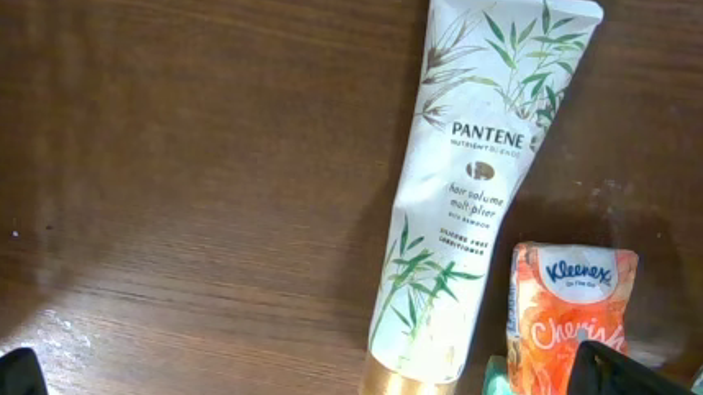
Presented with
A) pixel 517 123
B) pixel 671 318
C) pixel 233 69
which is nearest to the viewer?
pixel 517 123

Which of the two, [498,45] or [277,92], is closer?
[498,45]

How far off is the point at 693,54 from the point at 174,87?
25.3cm

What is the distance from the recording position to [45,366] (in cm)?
32.4

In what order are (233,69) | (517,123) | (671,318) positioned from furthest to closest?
1. (671,318)
2. (233,69)
3. (517,123)

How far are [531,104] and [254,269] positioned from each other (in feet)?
0.549

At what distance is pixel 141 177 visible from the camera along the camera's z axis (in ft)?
0.942

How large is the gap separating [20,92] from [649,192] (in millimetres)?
335

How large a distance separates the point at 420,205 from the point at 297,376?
0.438ft

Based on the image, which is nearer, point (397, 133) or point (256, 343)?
point (397, 133)

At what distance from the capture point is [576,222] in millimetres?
281

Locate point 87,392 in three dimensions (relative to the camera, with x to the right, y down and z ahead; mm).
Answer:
(-168, 124, 327)

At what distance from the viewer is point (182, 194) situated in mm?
288

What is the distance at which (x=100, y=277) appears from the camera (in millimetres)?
305

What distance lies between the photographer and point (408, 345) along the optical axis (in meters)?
0.257

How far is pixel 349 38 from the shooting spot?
0.262 meters

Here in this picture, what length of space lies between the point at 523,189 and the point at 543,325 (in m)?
0.067

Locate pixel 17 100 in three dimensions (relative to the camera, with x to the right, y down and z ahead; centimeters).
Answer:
(-18.5, -5.4, 27.9)

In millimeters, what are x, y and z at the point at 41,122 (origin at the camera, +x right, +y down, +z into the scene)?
(-172, -42, 281)

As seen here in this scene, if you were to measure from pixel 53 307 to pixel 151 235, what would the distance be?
0.083 metres

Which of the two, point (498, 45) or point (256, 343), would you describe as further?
point (256, 343)

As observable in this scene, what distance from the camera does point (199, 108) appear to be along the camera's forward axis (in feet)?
0.904

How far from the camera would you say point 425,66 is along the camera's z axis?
0.825 ft
